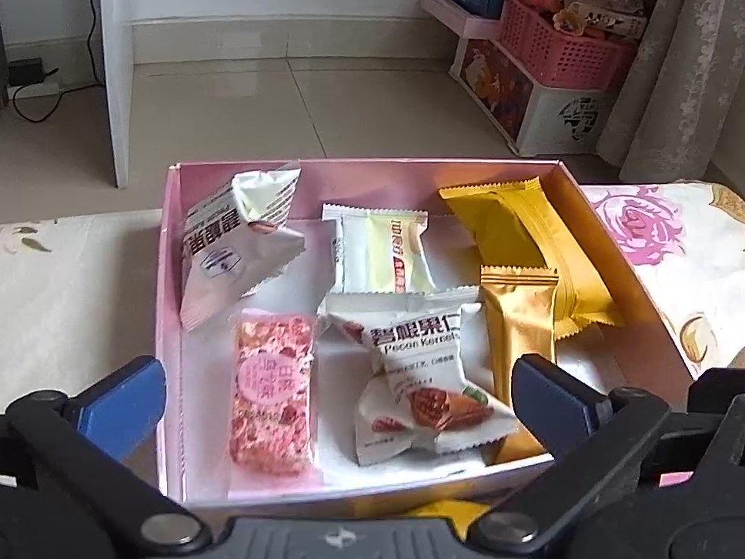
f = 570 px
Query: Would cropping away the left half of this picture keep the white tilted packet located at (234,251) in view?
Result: no
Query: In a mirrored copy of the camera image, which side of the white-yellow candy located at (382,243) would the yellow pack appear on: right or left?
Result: left
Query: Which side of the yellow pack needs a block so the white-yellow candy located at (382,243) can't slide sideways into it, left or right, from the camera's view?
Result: left
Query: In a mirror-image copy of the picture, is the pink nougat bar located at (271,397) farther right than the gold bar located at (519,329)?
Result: yes
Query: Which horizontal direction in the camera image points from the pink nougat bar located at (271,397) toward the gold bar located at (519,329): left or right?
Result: right
